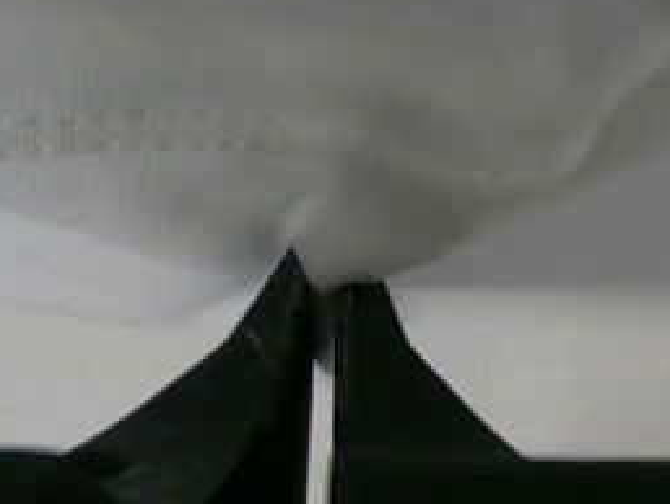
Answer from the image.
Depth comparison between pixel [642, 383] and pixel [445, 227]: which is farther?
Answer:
Of pixel [642, 383] and pixel [445, 227], the more distant from the viewpoint is pixel [642, 383].
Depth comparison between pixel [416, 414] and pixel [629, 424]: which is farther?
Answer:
Of pixel [416, 414] and pixel [629, 424], the more distant from the viewpoint is pixel [629, 424].
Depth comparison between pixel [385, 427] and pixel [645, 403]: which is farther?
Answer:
Of pixel [385, 427] and pixel [645, 403], the more distant from the viewpoint is pixel [645, 403].
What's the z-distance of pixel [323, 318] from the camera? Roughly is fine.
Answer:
The scene depth at pixel [323, 318] is 13 cm.
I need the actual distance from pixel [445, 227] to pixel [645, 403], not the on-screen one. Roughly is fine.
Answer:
distance from pixel [445, 227] to pixel [645, 403] is roughly 6 cm
